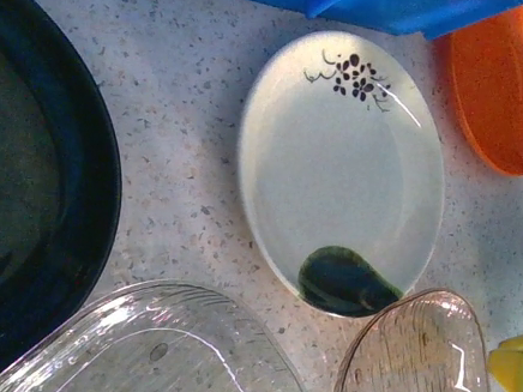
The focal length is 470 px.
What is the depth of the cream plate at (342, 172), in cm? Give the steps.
Actual span ≈ 15.0 cm
Edges: (340, 32), (340, 315)
Span in pixels = 315 - 32 = 283 px
Depth = focal length · actual span / span in pixels = 470 · 15.0 / 283 = 24.9 cm
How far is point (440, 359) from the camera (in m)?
0.328
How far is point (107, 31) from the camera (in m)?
0.188
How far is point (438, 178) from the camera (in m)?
0.294
